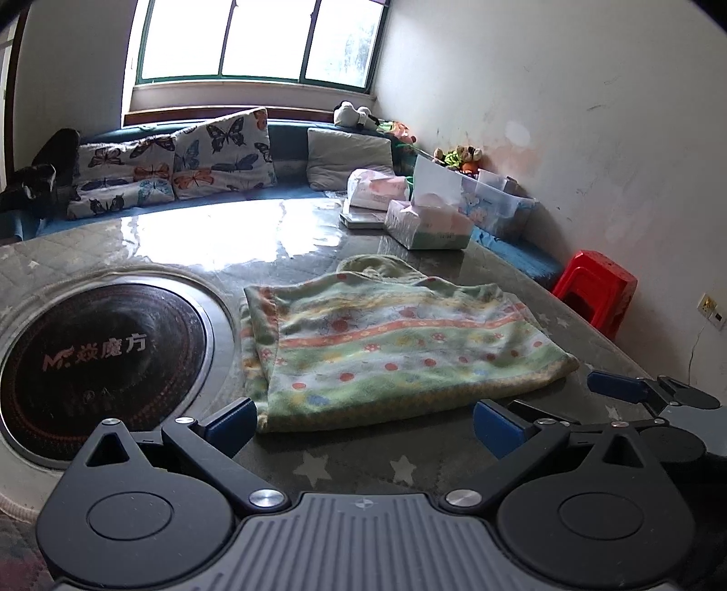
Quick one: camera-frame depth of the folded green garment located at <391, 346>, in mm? 276 mm
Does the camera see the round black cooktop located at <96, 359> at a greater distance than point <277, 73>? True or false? false
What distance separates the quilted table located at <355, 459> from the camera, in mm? 210 mm
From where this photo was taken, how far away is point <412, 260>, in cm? 47.9 cm
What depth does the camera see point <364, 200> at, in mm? 630 mm
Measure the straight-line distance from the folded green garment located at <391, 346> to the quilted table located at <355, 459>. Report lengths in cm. 10.1 cm
